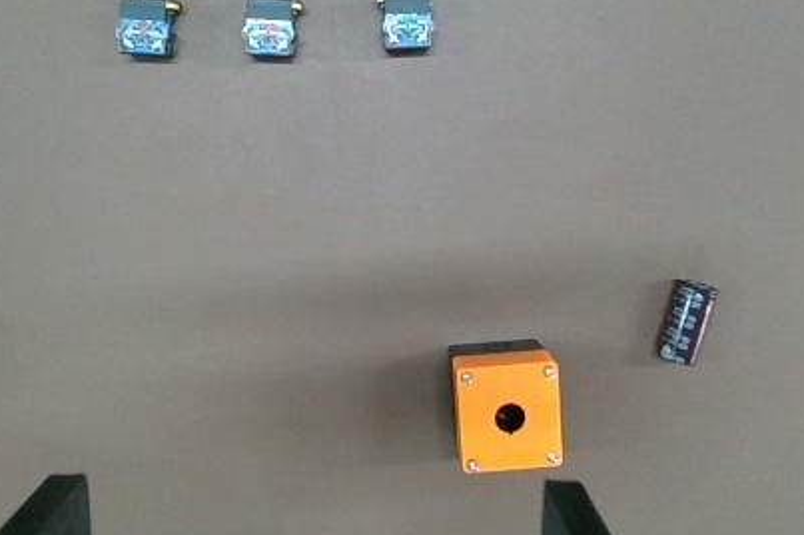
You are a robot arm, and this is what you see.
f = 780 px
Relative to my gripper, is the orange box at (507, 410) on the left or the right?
For the orange box at (507, 410), it's right.
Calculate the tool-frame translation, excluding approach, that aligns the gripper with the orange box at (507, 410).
The gripper should go 11.2 centimetres to the right and 12.6 centimetres down.
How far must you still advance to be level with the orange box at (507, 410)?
The orange box at (507, 410): 38.8 centimetres.
